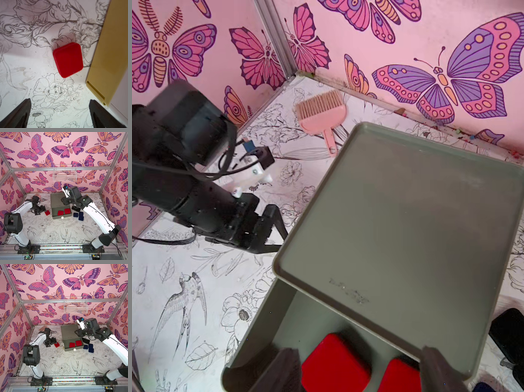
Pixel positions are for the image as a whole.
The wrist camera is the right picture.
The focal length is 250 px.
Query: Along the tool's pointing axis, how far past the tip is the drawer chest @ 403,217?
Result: Estimated 0.171 meters.
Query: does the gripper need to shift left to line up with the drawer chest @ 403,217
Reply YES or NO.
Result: NO.
